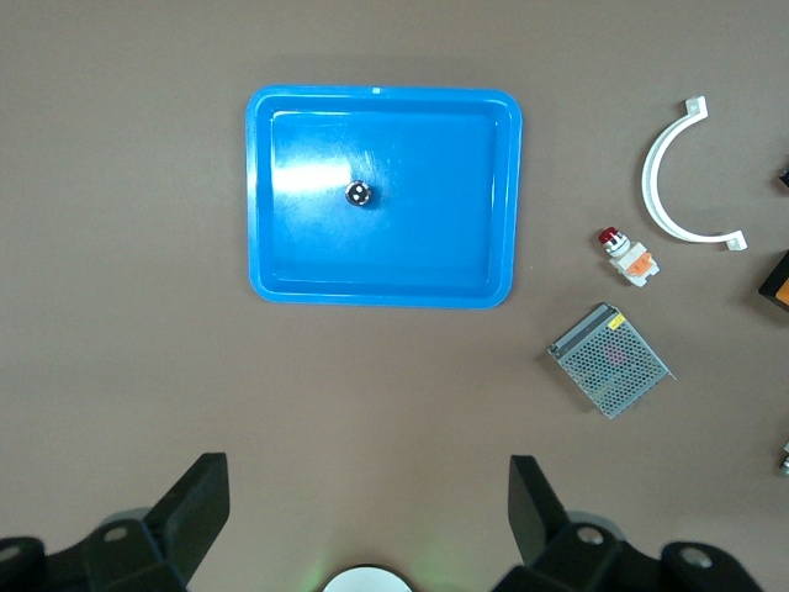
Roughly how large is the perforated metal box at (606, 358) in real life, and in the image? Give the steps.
Real size ≈ 12.0 cm
Edge pixels: (578, 324), (638, 396)
Apparent size = √((638 - 578)² + (396 - 324)²) = 94 px
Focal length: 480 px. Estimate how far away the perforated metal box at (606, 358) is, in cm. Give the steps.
Distance from the camera = focal length × real size / apparent size = 480 × 12.0 / 94 = 61.3 cm
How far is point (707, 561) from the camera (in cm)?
9.3
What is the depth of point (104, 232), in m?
0.63
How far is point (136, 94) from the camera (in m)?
0.60
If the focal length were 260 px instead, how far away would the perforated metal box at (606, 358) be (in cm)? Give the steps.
Distance from the camera = focal length × real size / apparent size = 260 × 12.0 / 94 = 33.2 cm
